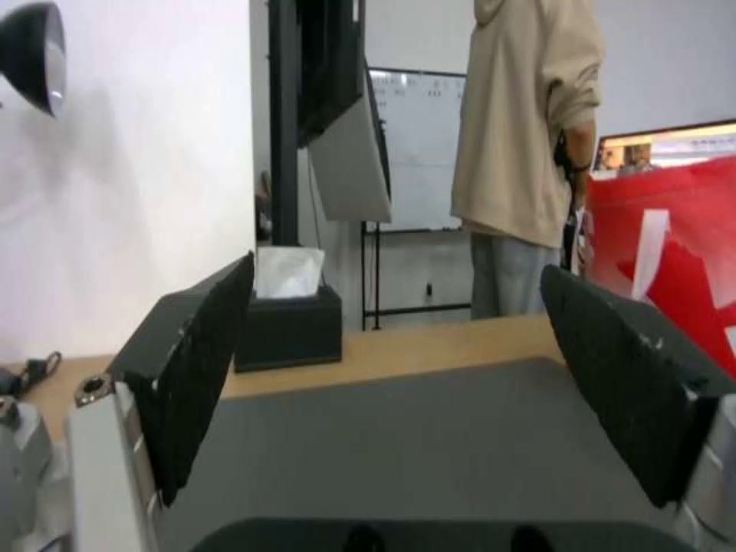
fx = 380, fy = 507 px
From where the picture was taken, pixel column 665, row 264 is about 48.6 cm away.
Pixel column 219, row 497 appears at a camera distance of 39.4 cm.
Comparing pixel column 377, row 478 with pixel column 690, row 59, the object at greater depth is pixel column 690, row 59.
Pixel column 543, row 499 sits 40.1 cm from the camera.
From the lens, pixel column 546, row 129 is about 118.0 cm away.
The estimated distance from pixel column 665, row 264 to pixel column 219, row 497 is 58.9 cm.
